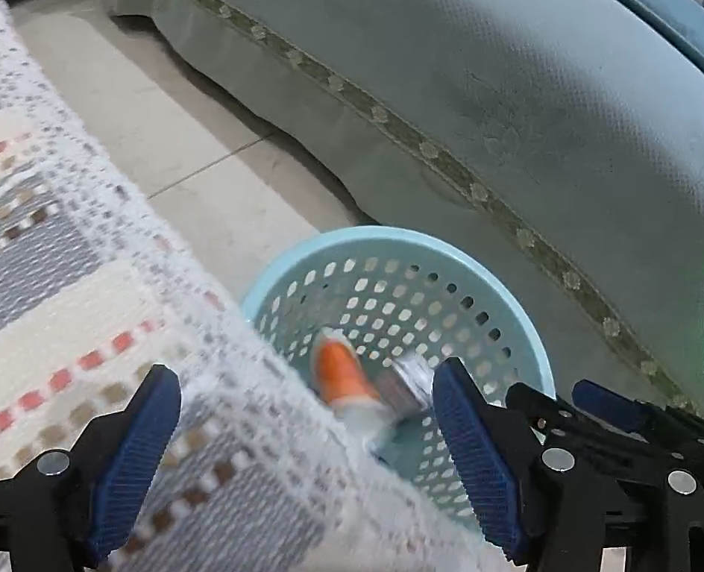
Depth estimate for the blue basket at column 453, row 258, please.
~40.6 cm

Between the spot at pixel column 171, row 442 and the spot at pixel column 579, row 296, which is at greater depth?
the spot at pixel column 579, row 296

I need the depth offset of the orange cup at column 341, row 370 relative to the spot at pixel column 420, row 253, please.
~6.6 cm

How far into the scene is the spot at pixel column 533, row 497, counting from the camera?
~7.0 cm

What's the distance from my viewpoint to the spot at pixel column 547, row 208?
~50.1 cm

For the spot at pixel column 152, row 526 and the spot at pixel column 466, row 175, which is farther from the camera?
the spot at pixel column 466, row 175

